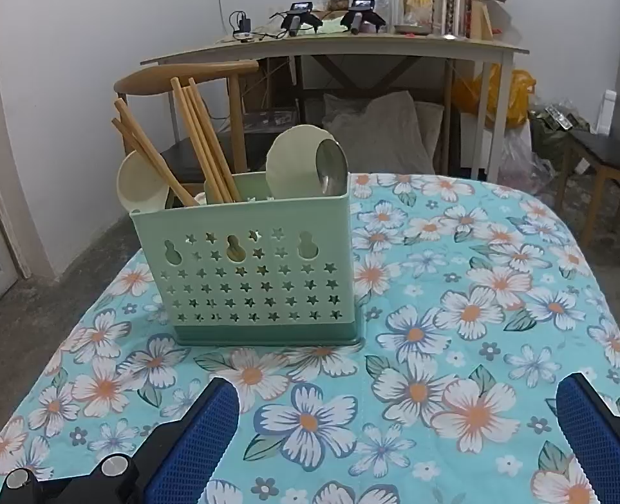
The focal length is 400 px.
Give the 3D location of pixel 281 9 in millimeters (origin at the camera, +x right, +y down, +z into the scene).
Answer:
(-258, -1486, 2125)

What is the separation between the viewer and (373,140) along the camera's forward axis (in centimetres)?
156.7

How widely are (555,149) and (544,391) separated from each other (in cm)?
191.1

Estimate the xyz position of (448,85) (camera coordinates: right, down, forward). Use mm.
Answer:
(649, -843, 1762)

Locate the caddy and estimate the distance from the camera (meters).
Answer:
[259, 269], 0.322 meters

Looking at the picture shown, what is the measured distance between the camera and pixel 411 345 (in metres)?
0.33

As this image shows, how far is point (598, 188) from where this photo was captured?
1.00m

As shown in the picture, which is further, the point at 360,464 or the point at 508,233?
the point at 508,233

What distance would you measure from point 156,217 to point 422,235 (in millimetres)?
312

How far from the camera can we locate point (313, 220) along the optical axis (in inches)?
11.44

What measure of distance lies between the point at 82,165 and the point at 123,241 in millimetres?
399

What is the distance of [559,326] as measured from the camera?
30.8cm

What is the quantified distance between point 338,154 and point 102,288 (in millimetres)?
1347

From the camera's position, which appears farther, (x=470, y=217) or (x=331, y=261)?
(x=470, y=217)

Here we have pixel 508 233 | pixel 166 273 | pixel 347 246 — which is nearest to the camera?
pixel 347 246

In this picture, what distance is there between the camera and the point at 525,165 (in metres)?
1.58

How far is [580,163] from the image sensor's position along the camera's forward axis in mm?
1852

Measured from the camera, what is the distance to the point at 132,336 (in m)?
0.38
